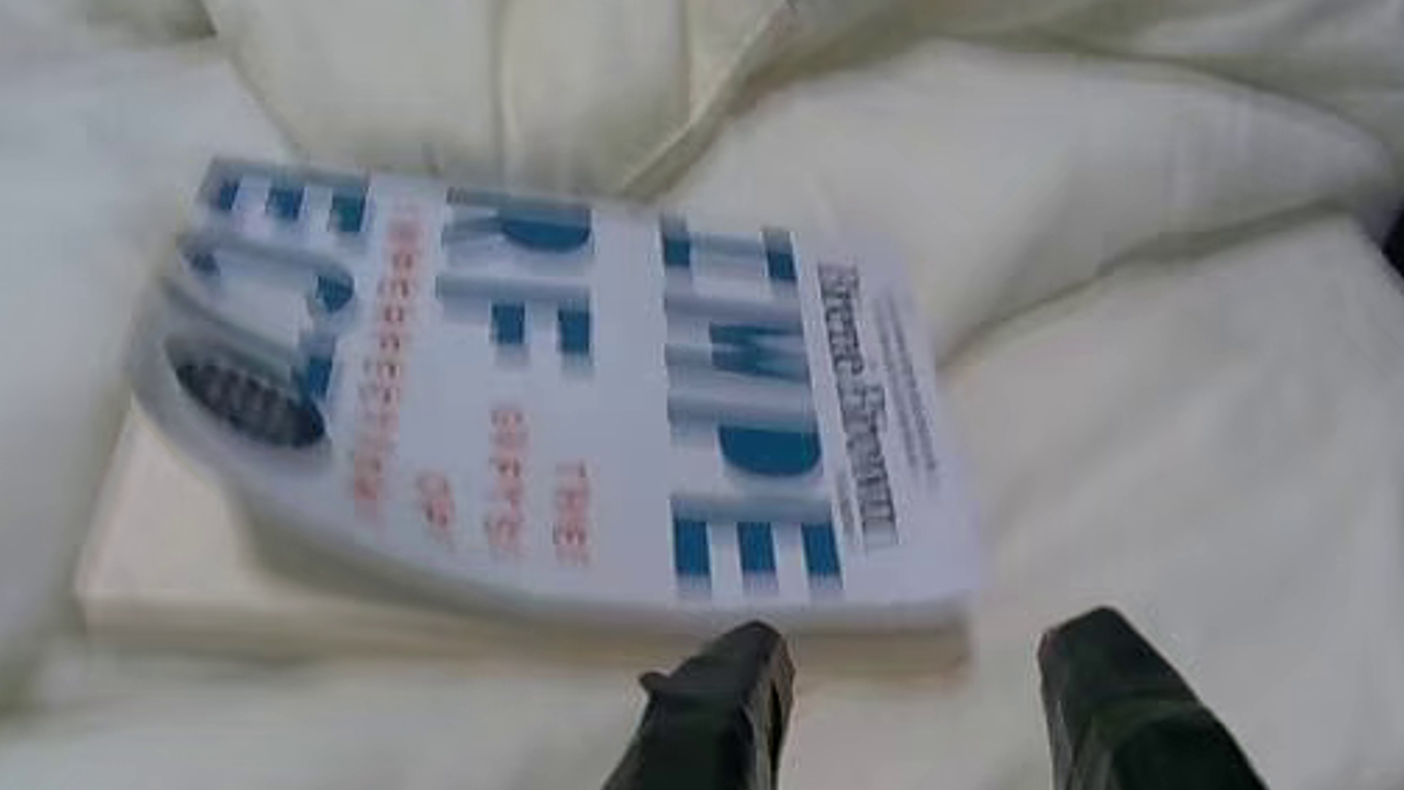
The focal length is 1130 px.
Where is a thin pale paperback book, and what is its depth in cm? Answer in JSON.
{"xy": [531, 406], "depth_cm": 28.0}
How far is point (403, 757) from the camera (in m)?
0.227
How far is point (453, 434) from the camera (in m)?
0.268
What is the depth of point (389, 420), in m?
0.265
